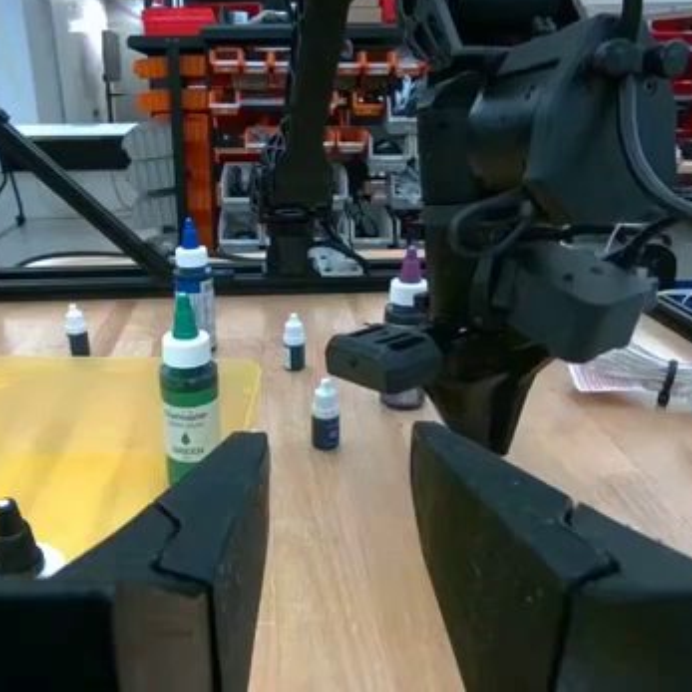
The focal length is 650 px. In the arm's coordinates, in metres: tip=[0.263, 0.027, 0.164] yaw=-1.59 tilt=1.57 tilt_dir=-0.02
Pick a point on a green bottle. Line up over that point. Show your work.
Green bottle: pixel (190, 401)
Going straight down, the gripper lands: below the picture
Offset right in the picture ~ -0.064 m
Offset up in the picture ~ 0.235 m
Picture right, in the arm's axes = (cos(yaw), sin(yaw)) = (cos(-1.59), sin(-1.59)) = (-0.019, -1.000)
Picture up, in the arm's axes = (-sin(yaw), cos(yaw)) = (1.000, -0.019)
Move = offset right * picture right + offset up * picture up = -0.064 * (-0.019, -1.000) + 0.235 * (1.000, -0.019) = (0.236, 0.060) m
Goal = tip + move = (0.263, 0.027) + (0.236, 0.060) = (0.499, 0.087) m
Length of the move = sqrt(0.236**2 + 0.060**2) = 0.244 m
Lined up before the move (within 0.02 m)? 0.244 >= 0.02, so no
